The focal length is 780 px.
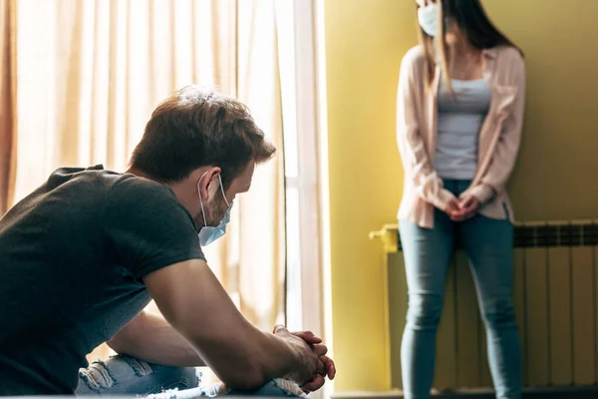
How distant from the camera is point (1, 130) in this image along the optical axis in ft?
9.16

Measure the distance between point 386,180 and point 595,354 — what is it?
984 millimetres

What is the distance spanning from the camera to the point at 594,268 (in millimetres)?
2783

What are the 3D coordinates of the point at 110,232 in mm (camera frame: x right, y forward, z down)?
(-254, 1041, 45)

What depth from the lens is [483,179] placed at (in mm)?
2604

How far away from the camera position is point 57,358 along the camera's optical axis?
106 centimetres

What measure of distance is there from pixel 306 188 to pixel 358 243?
0.31 metres

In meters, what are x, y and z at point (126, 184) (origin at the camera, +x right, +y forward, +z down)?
(-0.23, 1.05, -0.02)

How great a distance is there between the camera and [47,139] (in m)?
2.81

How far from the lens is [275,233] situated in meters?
2.84

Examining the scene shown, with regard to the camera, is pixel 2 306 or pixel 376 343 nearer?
pixel 2 306

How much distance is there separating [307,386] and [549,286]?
5.96ft

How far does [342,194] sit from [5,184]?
4.04 ft

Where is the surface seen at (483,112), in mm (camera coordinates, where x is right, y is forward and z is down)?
(640, 2684, -302)

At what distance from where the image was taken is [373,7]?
2922 mm

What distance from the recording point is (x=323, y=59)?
2.95m

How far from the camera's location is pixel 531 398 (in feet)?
9.19

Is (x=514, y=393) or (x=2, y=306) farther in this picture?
(x=514, y=393)

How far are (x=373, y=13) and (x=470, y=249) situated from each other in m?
0.97

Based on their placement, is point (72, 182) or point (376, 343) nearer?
point (72, 182)

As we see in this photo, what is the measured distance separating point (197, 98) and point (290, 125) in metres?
1.80
